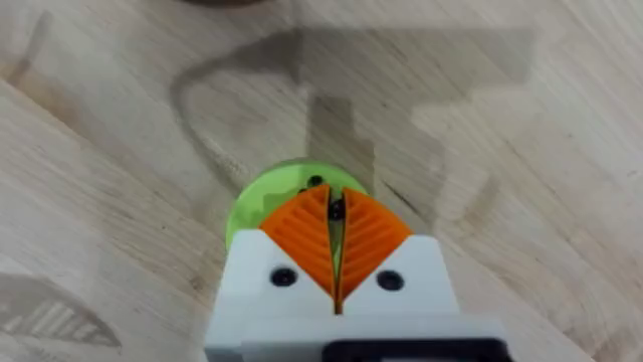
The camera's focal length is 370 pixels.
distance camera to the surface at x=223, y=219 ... 22.7 cm
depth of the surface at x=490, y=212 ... 23.5 cm
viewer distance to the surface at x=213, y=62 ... 20.3 cm
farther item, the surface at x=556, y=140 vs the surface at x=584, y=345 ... The surface at x=584, y=345
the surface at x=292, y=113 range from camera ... 21.3 cm
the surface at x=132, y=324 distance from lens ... 24.3 cm
